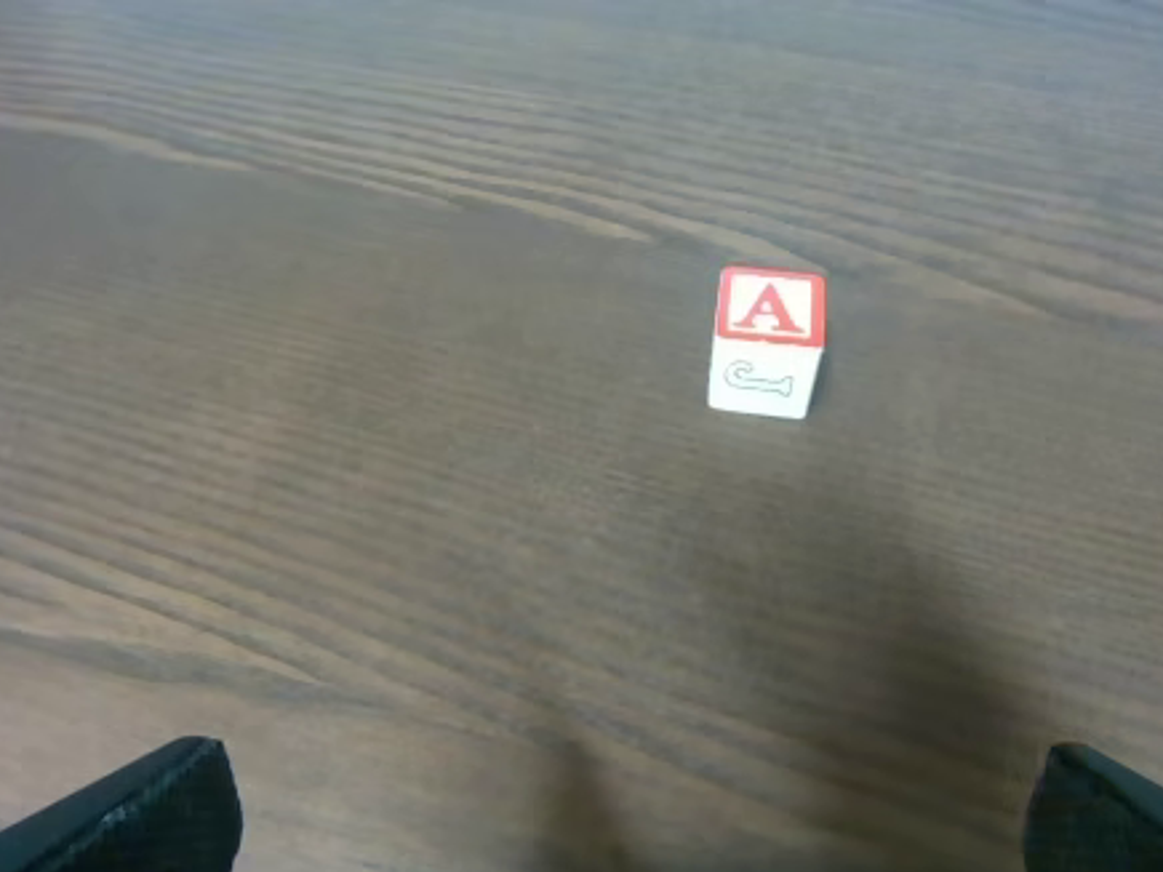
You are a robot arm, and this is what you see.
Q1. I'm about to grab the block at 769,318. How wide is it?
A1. 30 millimetres

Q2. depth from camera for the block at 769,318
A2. 240 millimetres

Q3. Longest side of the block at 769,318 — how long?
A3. 42 millimetres

